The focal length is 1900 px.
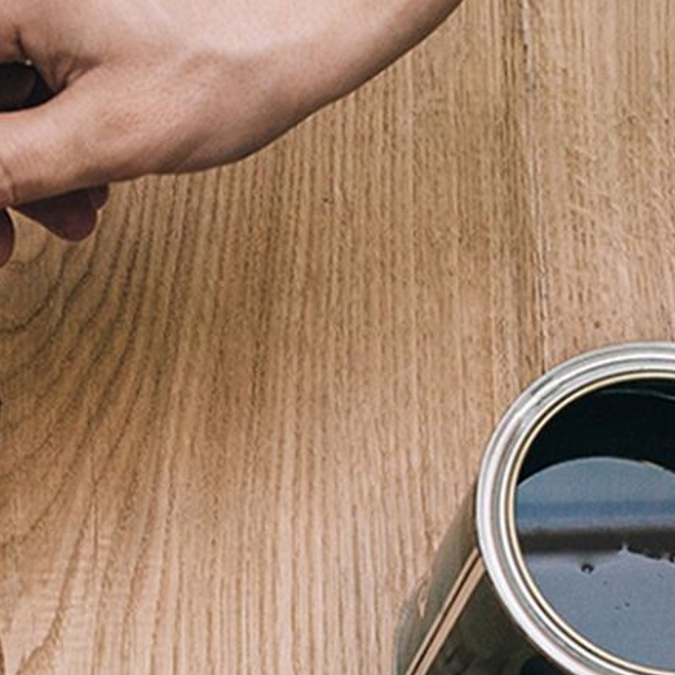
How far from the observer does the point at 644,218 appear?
34.1 inches

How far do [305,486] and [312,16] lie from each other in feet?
0.67

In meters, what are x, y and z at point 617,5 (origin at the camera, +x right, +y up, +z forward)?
(0.13, 0.15, 0.90)

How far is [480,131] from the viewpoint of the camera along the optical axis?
87 centimetres

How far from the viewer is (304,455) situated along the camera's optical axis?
32.1 inches

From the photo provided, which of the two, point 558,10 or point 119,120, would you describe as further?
point 558,10

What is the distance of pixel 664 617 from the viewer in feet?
2.11

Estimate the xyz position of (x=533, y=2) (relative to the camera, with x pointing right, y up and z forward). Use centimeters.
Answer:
(9, 16, 90)

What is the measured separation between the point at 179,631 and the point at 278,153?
0.22 meters

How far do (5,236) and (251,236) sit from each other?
116 mm

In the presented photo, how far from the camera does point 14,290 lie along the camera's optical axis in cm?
83

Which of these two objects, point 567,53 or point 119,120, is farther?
point 567,53

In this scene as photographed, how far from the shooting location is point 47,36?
71 centimetres

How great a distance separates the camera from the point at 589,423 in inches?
26.0

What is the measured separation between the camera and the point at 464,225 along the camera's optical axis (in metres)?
0.86

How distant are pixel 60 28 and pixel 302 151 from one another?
0.18m

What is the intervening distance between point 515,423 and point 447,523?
183 mm

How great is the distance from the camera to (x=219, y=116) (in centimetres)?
71

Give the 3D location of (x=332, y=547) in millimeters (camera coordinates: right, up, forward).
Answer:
(-2, -89, 804)

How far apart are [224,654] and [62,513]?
0.09 m
